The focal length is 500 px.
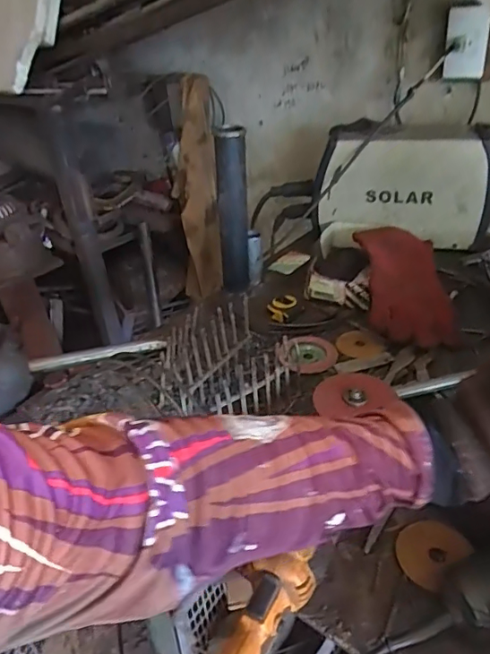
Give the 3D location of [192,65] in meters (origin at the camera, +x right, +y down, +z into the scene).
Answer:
(-0.188, -0.932, 1.804)

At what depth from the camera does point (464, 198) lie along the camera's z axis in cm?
101.4

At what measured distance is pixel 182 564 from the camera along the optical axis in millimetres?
296

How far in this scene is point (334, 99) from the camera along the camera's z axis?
1.379 m

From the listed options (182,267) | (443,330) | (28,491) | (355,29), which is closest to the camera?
(28,491)

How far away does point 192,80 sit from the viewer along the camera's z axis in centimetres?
151.8

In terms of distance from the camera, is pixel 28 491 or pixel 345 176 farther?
pixel 345 176

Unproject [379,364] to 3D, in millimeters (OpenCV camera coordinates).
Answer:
(204, 56, 754)

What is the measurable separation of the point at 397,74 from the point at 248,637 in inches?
48.58

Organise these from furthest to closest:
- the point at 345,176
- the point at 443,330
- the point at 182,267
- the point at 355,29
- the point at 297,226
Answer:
the point at 182,267, the point at 355,29, the point at 297,226, the point at 345,176, the point at 443,330

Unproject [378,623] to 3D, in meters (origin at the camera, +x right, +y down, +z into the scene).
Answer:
(0.120, 0.266, 0.443)

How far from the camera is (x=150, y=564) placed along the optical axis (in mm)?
275

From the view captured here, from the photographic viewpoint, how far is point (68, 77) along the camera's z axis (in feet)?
4.749

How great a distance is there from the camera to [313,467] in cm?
33.0

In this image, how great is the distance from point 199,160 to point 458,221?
0.733m

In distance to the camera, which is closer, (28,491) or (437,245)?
(28,491)

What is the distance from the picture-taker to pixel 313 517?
0.329 meters

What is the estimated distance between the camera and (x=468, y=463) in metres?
0.346

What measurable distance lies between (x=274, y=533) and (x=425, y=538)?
258mm

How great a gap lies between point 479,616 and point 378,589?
3.90 inches

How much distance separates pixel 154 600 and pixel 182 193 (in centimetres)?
132.9

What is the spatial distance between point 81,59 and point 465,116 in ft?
3.286

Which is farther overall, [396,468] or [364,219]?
[364,219]
